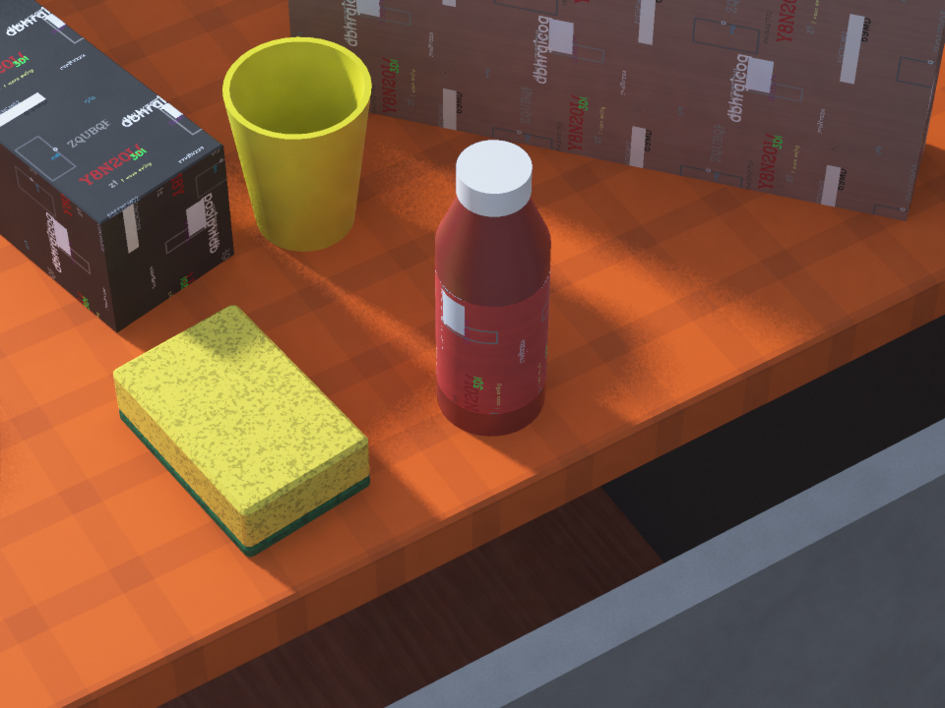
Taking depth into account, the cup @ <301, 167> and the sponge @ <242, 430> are 129 mm apart.
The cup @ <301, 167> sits 1119 mm from the camera.
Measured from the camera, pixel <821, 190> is 1183 mm away.
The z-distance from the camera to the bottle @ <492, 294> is 1030 mm.
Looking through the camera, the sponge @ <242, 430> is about 1060 mm away.
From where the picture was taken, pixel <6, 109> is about 1128 mm away.
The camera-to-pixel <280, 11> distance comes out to 1278 mm.
